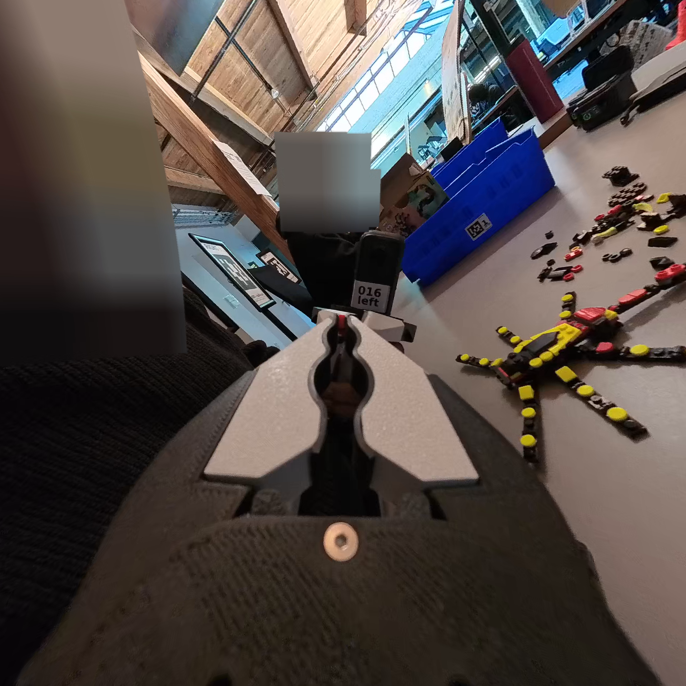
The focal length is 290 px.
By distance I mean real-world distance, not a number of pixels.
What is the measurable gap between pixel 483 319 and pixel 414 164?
435mm

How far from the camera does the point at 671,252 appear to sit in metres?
0.221

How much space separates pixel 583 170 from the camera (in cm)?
45.2

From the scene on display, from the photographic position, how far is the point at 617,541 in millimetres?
128

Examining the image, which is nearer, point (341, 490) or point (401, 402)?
point (401, 402)

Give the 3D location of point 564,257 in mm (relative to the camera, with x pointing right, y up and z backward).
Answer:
(247, 96, -320)

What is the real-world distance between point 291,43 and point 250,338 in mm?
4121

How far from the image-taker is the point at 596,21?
5.541ft

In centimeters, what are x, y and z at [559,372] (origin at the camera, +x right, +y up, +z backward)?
(15.0, -2.0, -19.9)

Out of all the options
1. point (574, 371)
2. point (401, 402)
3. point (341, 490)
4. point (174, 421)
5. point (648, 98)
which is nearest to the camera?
point (401, 402)

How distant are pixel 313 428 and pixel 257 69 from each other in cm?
558.5

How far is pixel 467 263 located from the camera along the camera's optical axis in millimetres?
516

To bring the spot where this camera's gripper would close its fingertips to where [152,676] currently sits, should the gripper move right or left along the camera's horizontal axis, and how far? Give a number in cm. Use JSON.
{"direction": "left", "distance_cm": 2.4}

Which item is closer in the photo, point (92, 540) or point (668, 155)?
point (92, 540)

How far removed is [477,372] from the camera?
280mm

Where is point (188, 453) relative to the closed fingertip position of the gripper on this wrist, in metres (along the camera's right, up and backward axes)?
(-0.037, -0.041, 0.084)

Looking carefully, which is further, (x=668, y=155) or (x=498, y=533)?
(x=668, y=155)

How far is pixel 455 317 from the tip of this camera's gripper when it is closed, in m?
0.292

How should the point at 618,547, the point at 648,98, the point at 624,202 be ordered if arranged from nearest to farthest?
the point at 618,547 < the point at 624,202 < the point at 648,98

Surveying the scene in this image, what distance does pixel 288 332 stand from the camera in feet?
3.461

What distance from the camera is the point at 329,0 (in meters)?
4.150

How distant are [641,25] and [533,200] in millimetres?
3435

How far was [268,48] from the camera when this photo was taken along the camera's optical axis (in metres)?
3.965

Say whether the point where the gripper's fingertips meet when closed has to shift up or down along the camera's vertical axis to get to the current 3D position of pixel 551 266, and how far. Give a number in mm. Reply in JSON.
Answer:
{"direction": "up", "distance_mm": 72}

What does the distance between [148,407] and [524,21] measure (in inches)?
293.09

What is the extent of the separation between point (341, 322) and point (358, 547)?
10.1cm

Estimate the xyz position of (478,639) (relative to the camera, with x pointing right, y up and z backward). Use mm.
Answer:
(19, -41, -40)
